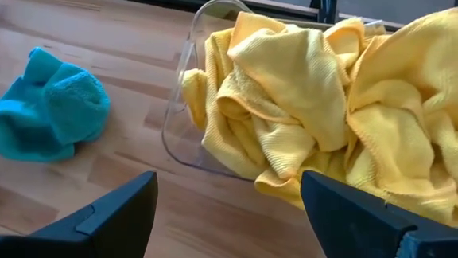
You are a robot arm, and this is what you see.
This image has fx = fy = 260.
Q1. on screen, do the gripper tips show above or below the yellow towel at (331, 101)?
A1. below

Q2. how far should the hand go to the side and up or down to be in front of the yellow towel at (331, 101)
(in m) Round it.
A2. 0.09 metres right, 0.01 metres up

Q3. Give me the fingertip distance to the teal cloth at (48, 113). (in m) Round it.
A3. approximately 0.27 metres

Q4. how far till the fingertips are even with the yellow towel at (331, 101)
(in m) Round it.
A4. approximately 0.10 metres

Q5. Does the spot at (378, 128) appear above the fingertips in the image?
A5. yes

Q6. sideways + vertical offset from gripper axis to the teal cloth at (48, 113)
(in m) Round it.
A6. 0.19 metres left, 0.02 metres down

